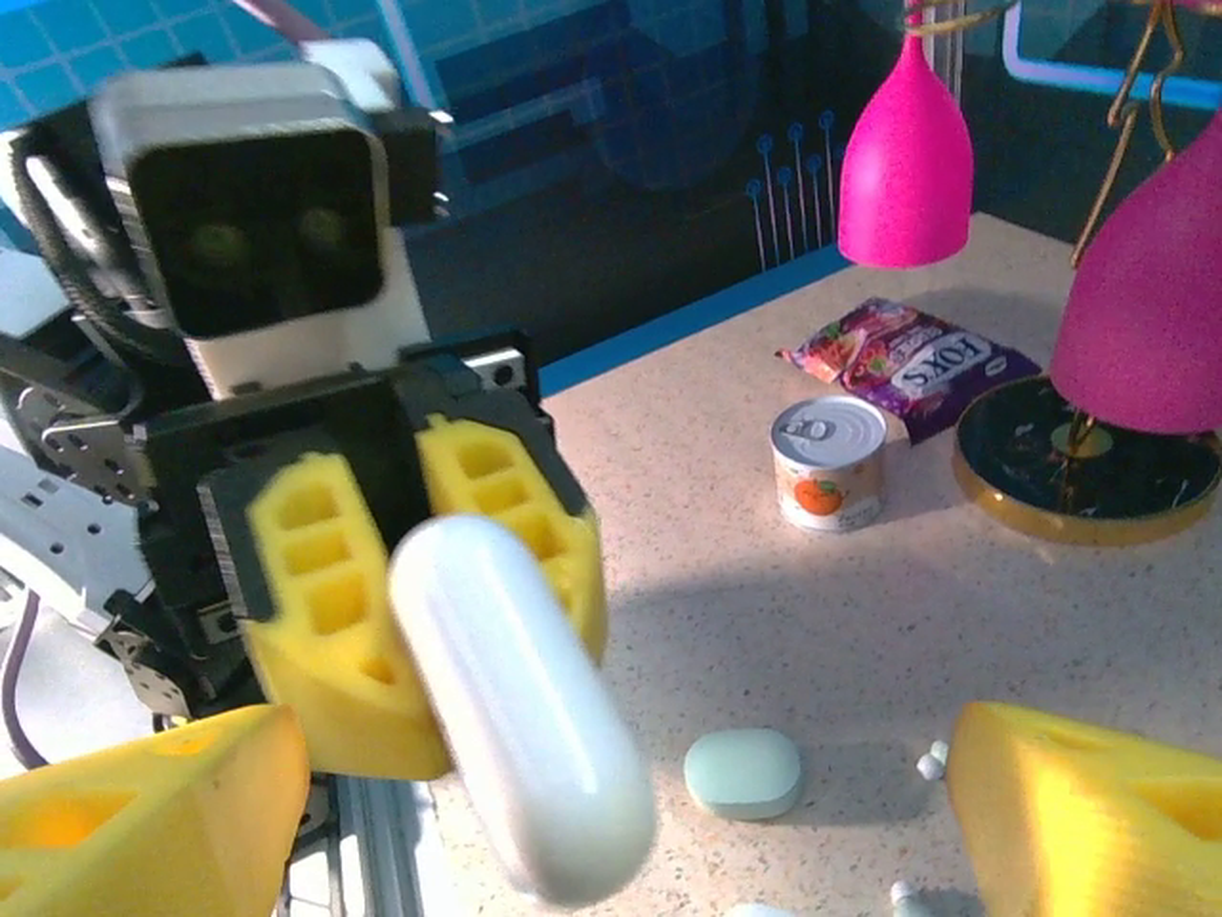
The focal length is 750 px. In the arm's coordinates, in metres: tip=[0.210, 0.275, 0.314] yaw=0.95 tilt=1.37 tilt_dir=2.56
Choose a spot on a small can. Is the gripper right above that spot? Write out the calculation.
Small can: at (829, 440)
Where the gripper would land: (633, 766)
Error right in the image ≈ 0.090 m
Error up in the image ≈ 0.348 m
Image right, in the arm's axes = (cos(yaw), sin(yaw)) = (cos(0.95), sin(0.95)) = (0.582, 0.813)
Image up, in the arm's axes = (-sin(yaw), cos(yaw)) = (-0.813, 0.582)
Move = error right × image right + error up × image up = 0.090 × (0.582, 0.813) + 0.348 × (-0.813, 0.582) = (-0.231, 0.276) m
Goal = tip + move = (0.210, 0.275) + (-0.231, 0.276) = (-0.021, 0.551) m
Distance to move = √((-0.231)² + 0.276²) = 0.360 m
Lined up (within 0.02 m)? 0.360 ≥ 0.02, so no
